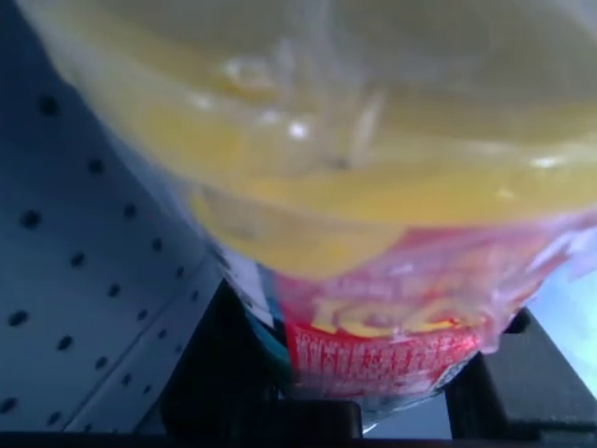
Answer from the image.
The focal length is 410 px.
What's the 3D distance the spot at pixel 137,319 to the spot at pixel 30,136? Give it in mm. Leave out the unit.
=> 96
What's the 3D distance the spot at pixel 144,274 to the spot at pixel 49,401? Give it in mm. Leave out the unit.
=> 57
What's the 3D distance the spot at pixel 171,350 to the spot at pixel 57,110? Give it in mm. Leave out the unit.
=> 141
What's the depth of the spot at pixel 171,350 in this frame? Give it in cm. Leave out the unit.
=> 21.7
